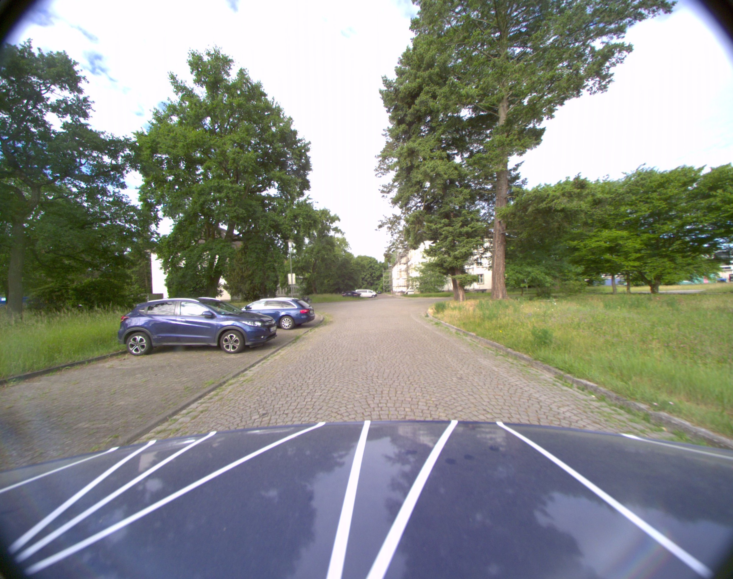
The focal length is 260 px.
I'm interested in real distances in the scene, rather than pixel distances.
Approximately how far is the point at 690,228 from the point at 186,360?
3340 centimetres

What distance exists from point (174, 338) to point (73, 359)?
2422mm

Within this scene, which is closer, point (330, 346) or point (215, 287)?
point (330, 346)

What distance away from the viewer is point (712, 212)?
732 inches

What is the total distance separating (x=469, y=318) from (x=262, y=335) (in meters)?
8.11

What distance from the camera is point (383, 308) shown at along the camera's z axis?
73.5 feet

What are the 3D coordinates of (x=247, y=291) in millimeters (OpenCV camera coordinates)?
(-21162, -90, 45060)

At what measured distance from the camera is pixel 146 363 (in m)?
6.91

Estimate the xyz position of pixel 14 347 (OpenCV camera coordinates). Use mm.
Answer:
(-8274, 1287, 6034)

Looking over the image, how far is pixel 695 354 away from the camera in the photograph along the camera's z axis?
194 inches

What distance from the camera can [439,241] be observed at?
19.0 meters

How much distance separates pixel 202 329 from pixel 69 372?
285cm

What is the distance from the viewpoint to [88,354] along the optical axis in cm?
701

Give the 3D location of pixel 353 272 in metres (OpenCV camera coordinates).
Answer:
(-4.45, -5.83, 76.41)

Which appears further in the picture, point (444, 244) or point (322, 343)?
point (444, 244)

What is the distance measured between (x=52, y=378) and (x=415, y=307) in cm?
2049

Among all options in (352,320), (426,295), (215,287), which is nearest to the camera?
(352,320)

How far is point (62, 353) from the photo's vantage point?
259 inches

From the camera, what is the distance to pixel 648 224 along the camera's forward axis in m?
22.9

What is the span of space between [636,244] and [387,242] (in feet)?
65.6

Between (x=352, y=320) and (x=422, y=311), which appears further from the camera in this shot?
(x=422, y=311)

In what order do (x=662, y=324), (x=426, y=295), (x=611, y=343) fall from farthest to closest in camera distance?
(x=426, y=295), (x=662, y=324), (x=611, y=343)

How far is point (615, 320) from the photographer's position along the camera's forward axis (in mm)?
7541
